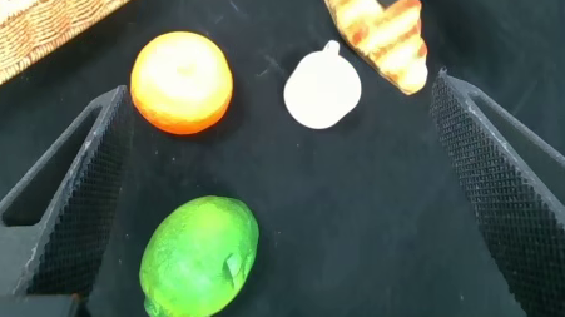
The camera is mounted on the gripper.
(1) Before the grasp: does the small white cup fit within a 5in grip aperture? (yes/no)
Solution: yes
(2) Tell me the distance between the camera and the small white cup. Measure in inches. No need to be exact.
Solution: 12
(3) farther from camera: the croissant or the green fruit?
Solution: croissant
